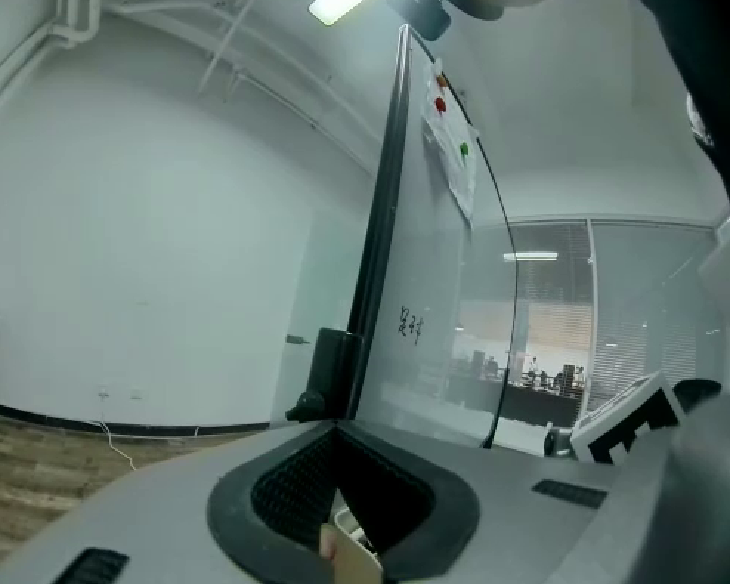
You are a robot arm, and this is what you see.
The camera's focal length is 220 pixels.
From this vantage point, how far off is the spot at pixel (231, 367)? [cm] 162.8
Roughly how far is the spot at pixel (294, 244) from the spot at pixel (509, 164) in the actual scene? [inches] 90.6
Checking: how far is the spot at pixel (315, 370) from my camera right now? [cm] 13.7
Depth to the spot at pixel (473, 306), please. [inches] 16.0
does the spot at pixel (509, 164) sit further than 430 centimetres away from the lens no
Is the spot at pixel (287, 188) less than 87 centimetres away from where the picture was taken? no
